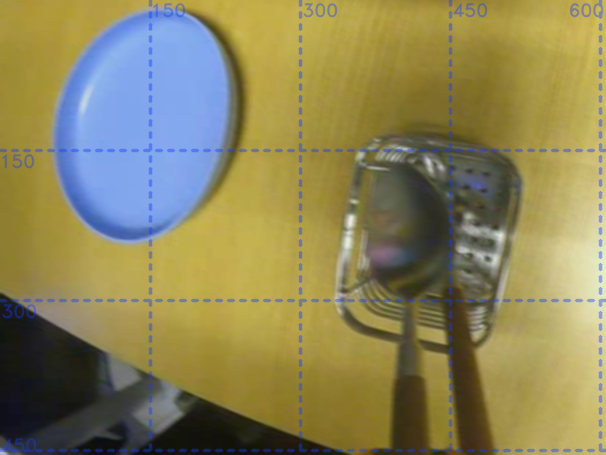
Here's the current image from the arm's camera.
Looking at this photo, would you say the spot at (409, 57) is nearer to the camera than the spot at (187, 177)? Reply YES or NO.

YES

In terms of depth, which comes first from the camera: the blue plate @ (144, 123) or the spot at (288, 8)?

spot at (288, 8)

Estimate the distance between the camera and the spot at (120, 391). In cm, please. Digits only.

141.7

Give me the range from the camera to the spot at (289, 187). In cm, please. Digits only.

34.5

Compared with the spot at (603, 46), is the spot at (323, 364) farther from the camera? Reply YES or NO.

YES

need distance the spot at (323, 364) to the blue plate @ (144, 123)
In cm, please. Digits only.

26.8

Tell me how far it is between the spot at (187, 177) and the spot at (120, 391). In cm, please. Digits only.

131.4

